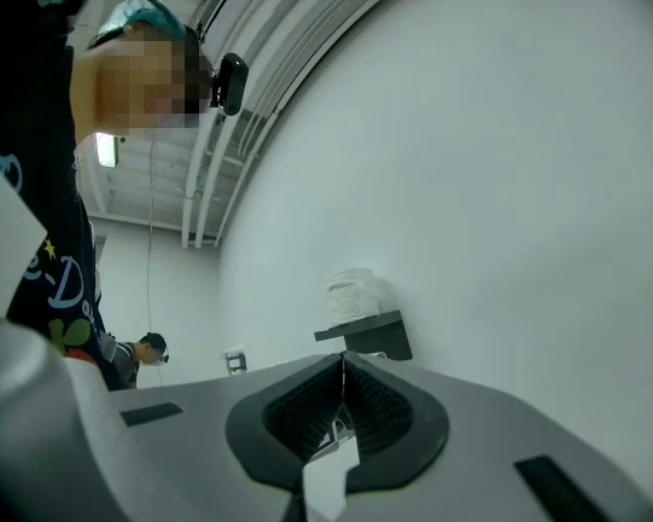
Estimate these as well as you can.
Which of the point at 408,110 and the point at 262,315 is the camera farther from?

The point at 262,315

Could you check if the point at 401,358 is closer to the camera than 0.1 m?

No

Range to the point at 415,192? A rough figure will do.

0.33 m

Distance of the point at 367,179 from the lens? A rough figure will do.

0.44 m

